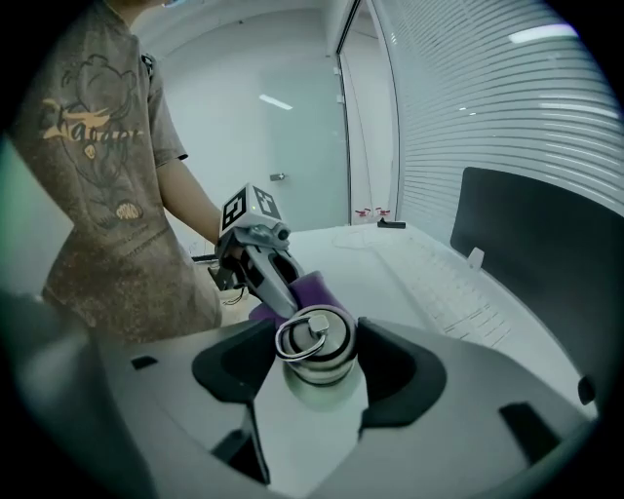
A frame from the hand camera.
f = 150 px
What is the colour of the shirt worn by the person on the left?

Brown.

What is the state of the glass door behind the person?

The glass door appears to be shut.

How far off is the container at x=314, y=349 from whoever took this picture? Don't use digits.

three inches

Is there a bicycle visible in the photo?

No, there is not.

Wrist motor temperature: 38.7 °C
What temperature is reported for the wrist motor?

The wrist motor temperature is reported as 38.7 °C.

